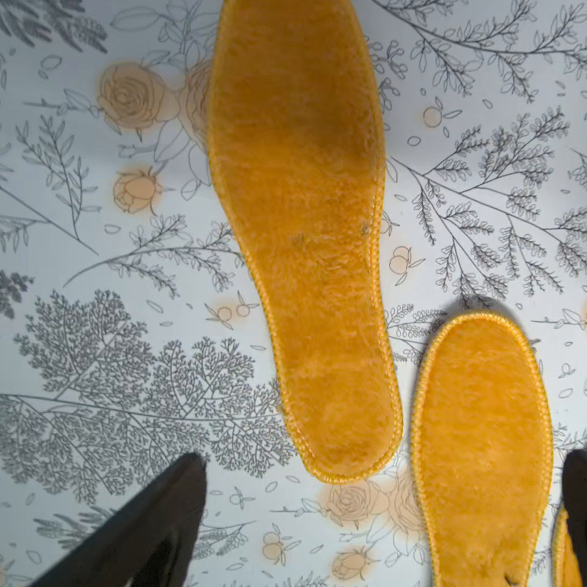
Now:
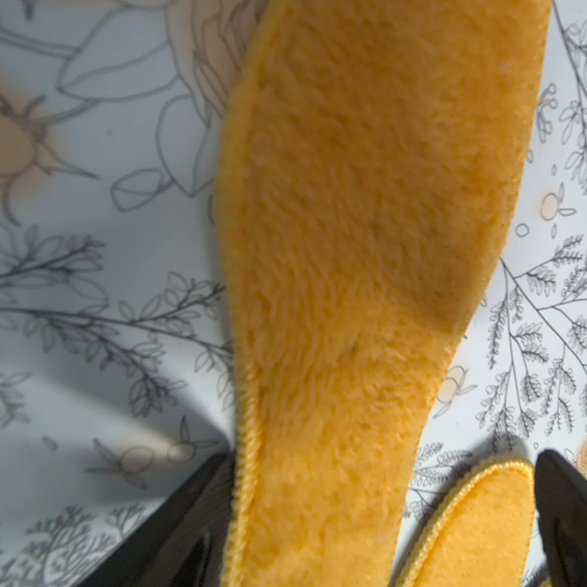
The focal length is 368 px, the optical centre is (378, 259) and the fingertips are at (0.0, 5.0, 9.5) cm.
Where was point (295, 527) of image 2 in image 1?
[303, 345]
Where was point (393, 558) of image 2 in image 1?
[394, 384]
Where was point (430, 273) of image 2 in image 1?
[332, 186]
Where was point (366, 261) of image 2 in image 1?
[290, 190]
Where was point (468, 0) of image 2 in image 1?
[294, 36]
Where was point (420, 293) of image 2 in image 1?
[330, 198]
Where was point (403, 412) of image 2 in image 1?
[348, 272]
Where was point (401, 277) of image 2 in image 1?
[315, 193]
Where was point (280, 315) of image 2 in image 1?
[251, 225]
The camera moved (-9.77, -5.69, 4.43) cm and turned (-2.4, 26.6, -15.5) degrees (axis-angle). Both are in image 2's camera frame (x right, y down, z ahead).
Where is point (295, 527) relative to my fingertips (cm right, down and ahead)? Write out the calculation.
Match in image 1: (303, 345)
Lens distortion: small
With the camera's turn undone = (303, 345) rotated by (2.4, -26.6, 15.5) degrees = (67, 293)
Shift in y = 293 - 527 = -234 px
Pixels from centre = 293 - 259 = 34 px
Depth = (focal length · move down - pixels from centre · move ahead) / shift = (368 · (-5.69) - 34 · 4.43) / (-234) = (-2093.92 - 150.62) / (-234) = -2244.54 / (-234) = 9.6 cm
Right of the camera ≈ -2.2 cm
Down from the camera ≈ 6.5 cm
From the fingertips = (right, down, depth) - fingertips = (-2.2, 6.5, 9.6) - (0.0, 5.0, 9.5) = (-2.2, 1.5, 0.1) cm
Would closing now pinch that exact spot? maybe
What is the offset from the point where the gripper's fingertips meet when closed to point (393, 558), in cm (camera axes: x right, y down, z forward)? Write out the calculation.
Match in image 1: (394, 384)
Lens distortion: small
With the camera's turn undone = (394, 384) rotated by (2.4, -26.6, 15.5) degrees = (179, 355)
Shift in x = 179 - 393 = -214 px
Pixels from centre = 179 - 378 = -199 px
Depth = (focal length · move right - pixels from centre · move ahead) / shift = (368 · (-9.77) - (-199) · 4.43) / (-214) = (-3595.36 - (-881.57)) / (-214) = -2713.79 / (-214) = 12.7 cm
Right of the camera ≈ 0.5 cm
Down from the camera ≈ 9.7 cm
From the fingertips = (right, down, depth) - fingertips = (0.5, 9.7, 12.7) - (0.0, 5.0, 9.5) = (0.5, 4.7, 3.2) cm
Would closing now pinch that exact spot? no
